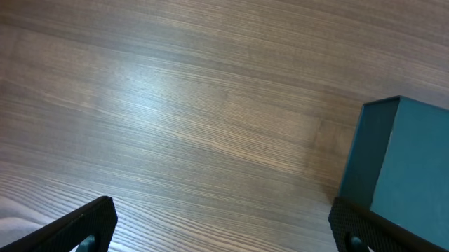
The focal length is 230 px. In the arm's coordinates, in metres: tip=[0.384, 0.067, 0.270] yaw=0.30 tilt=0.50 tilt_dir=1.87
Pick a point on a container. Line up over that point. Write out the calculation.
Container: pixel (411, 164)
Going straight down, the gripper lands at: (223, 155)
Error right in the image ≈ 0.253 m
Error up in the image ≈ -0.004 m
Image right, in the arm's axes = (cos(yaw), sin(yaw)) = (cos(0.30), sin(0.30)) = (0.955, 0.296)
Image up, in the arm's axes = (-sin(yaw), cos(yaw)) = (-0.296, 0.955)
Move = error right × image right + error up × image up = 0.253 × (0.955, 0.296) + (-0.004) × (-0.296, 0.955) = (0.243, 0.071) m
New position = tip + move = (0.384, 0.067) + (0.243, 0.071) = (0.627, 0.138) m
Distance to move = √(0.243² + 0.071²) = 0.253 m
Lined up already (within 0.02 m)? 0.253 ≥ 0.02, so no
